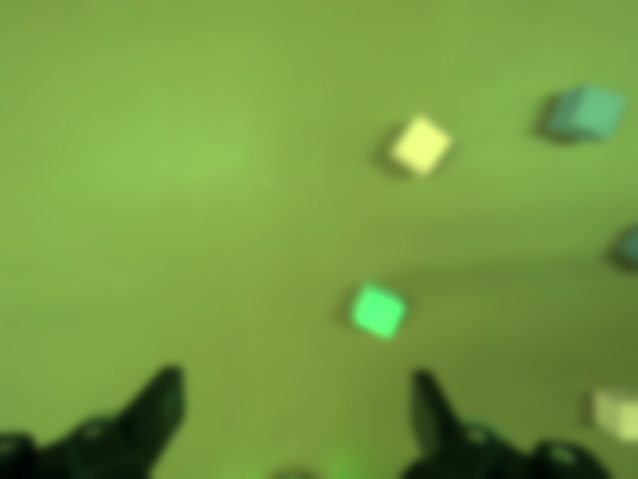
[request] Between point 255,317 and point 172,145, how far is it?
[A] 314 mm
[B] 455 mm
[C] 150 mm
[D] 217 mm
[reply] A
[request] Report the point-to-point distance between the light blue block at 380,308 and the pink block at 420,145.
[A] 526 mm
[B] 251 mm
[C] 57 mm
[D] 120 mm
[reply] B
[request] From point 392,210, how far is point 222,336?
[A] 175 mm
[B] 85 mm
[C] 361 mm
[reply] C
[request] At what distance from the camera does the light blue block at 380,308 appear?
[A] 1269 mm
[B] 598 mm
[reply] B
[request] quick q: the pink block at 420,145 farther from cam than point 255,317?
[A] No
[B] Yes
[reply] A
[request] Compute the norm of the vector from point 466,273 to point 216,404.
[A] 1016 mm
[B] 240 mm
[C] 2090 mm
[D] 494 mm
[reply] D
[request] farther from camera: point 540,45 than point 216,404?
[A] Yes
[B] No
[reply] B
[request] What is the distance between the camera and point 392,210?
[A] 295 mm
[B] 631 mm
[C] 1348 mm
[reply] B
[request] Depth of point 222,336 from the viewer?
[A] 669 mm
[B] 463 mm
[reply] A
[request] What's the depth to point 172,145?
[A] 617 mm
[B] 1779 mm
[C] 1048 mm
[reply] A
